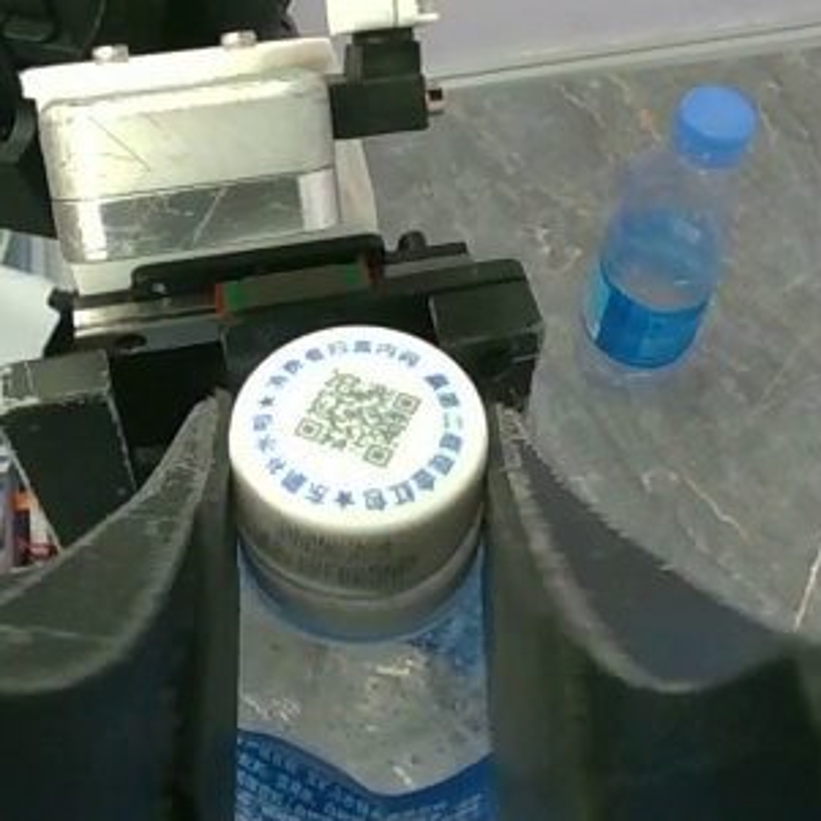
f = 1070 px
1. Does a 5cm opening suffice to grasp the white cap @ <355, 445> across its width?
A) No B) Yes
B
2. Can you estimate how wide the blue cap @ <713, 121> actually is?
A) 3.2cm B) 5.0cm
A
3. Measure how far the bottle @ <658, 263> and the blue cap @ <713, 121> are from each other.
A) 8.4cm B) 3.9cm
A
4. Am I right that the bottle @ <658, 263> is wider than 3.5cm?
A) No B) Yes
B
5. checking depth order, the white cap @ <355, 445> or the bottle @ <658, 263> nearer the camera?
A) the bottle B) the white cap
B
